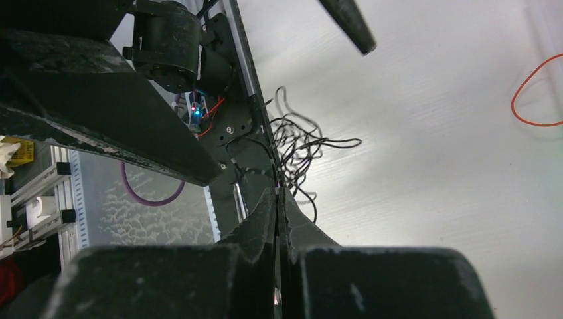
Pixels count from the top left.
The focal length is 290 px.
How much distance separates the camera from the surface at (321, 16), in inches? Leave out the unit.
14.2
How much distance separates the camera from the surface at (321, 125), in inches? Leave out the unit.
13.8
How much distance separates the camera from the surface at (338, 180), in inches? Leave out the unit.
13.2
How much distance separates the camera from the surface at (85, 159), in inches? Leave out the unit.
24.0
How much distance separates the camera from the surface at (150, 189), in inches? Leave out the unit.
19.6
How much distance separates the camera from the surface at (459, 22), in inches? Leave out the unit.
11.2
